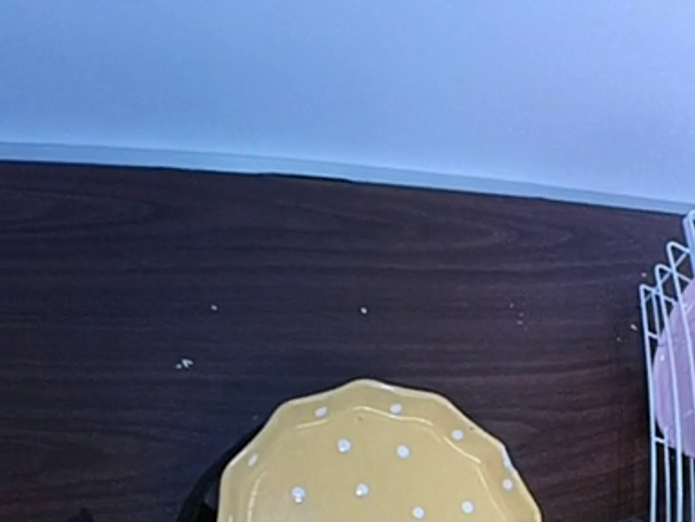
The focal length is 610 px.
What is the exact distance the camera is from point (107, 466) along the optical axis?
0.316m

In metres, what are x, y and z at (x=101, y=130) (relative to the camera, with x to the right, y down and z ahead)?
(-0.201, -0.106, 0.463)

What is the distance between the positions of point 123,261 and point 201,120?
0.144 metres

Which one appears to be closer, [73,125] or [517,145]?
[73,125]

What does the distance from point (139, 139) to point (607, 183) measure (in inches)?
20.66

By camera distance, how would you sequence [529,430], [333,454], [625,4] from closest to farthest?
[333,454]
[529,430]
[625,4]

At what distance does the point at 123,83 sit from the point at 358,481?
0.334 metres

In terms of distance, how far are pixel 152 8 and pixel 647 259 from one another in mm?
551

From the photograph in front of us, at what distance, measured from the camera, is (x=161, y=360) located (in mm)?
369

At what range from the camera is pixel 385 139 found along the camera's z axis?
1.793ft

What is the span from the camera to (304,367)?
400 millimetres

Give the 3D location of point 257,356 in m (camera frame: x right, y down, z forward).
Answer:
(-0.060, 0.063, 0.395)

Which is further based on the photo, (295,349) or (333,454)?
(295,349)

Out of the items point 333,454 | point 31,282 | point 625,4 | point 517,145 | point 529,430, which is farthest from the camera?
point 517,145

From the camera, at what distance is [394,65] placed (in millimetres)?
483

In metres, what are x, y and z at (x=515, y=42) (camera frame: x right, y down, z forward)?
(0.146, -0.189, 0.489)

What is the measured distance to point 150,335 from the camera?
14.85 inches

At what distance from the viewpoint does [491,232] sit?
551mm

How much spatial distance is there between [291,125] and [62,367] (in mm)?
278

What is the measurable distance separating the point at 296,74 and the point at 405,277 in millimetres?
183

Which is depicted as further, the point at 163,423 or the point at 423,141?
the point at 423,141

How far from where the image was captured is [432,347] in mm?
446

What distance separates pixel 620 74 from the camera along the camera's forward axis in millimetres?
544
